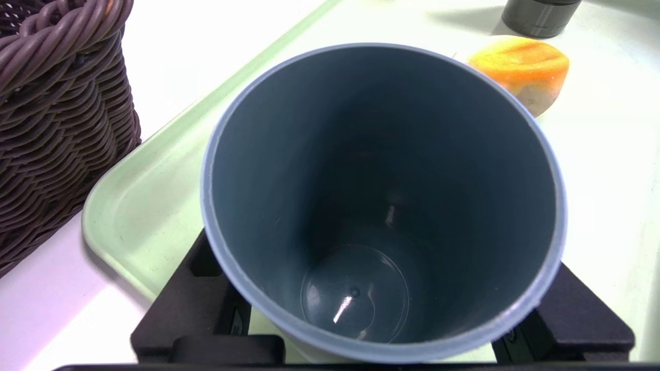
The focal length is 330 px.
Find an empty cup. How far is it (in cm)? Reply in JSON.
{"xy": [381, 180], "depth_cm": 14.8}
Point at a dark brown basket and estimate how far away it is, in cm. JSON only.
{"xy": [51, 129], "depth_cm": 13.7}
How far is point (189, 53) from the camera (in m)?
0.274
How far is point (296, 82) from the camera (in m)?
0.102
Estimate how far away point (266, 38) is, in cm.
28.0
